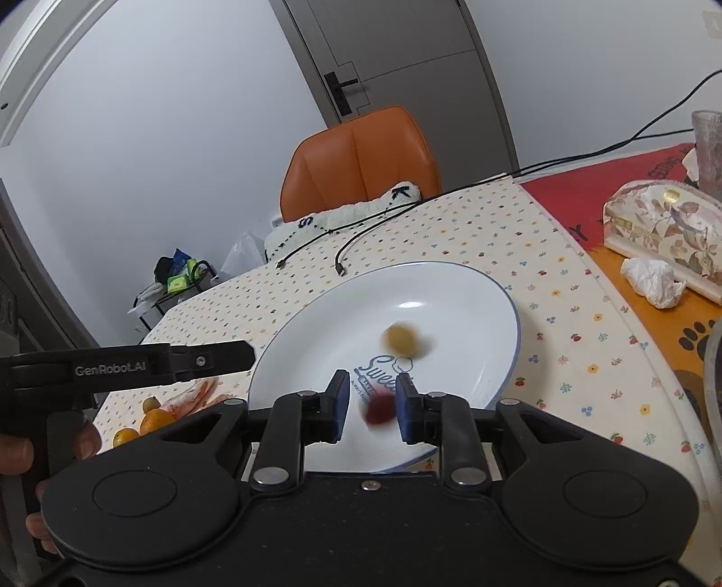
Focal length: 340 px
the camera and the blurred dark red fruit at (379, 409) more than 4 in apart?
yes

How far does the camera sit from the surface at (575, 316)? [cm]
Roughly 22.2 cm from the viewpoint.

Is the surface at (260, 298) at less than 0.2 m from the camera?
no

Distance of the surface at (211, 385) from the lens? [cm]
The depth is 33.3 cm.

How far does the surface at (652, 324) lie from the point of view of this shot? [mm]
Its depth is about 183 mm.

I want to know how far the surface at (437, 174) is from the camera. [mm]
Approximately 709 mm.

